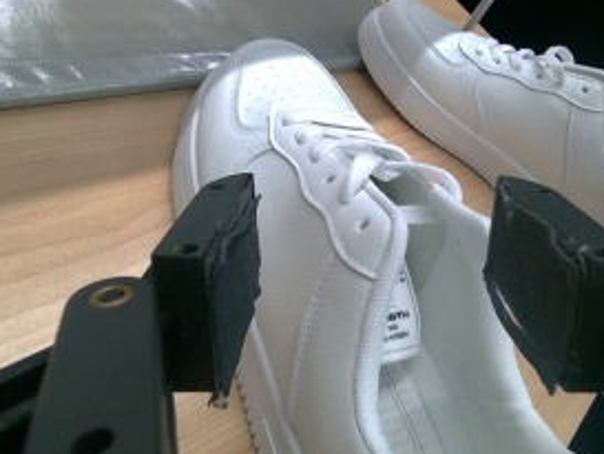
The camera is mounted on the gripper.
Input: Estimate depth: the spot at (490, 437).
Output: 18.1 cm
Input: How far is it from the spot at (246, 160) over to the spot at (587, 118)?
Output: 24.8 cm
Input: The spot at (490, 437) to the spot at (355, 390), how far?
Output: 7.5 cm
